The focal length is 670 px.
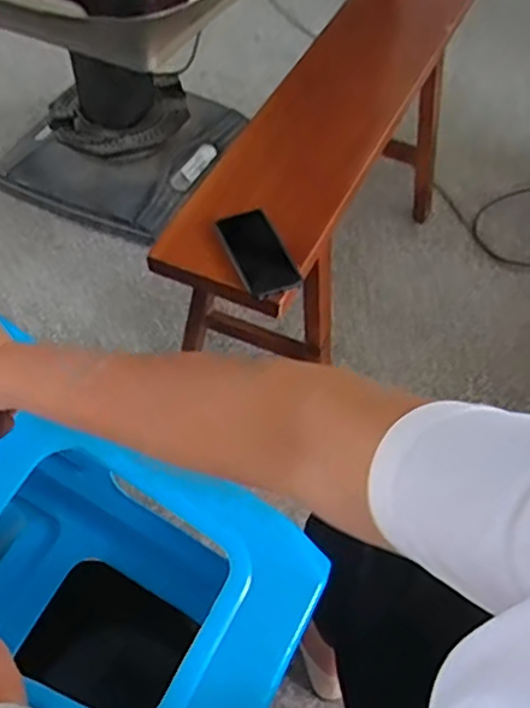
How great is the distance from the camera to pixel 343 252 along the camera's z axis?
1.705 m

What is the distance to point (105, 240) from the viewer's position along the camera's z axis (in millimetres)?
1674

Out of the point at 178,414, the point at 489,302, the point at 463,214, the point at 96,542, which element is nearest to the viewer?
the point at 178,414

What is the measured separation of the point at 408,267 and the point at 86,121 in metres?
0.868

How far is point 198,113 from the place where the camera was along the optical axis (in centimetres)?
196.4

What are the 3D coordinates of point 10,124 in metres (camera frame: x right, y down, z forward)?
(-0.741, -0.636, 2.016)

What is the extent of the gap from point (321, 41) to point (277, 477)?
3.854 ft

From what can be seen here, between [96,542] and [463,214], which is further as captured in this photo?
[463,214]

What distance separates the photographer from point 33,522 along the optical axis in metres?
0.819

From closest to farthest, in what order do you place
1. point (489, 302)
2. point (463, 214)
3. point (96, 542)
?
1. point (96, 542)
2. point (489, 302)
3. point (463, 214)

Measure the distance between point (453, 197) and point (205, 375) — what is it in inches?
61.83

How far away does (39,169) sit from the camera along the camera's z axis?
176.7 centimetres

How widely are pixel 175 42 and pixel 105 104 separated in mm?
614

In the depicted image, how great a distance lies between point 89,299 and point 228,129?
0.769 m

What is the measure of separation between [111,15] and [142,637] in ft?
3.045

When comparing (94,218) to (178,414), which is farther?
(94,218)

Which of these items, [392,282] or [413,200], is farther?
[413,200]

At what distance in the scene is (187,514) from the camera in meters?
0.547

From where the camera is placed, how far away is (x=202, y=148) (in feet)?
6.319

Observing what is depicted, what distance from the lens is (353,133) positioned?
1378 mm

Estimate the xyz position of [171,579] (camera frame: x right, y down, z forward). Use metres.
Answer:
(-0.118, 0.286, 0.796)

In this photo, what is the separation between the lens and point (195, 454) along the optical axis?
41.5cm

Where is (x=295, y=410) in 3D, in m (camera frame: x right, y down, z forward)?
(0.015, 0.033, 0.354)
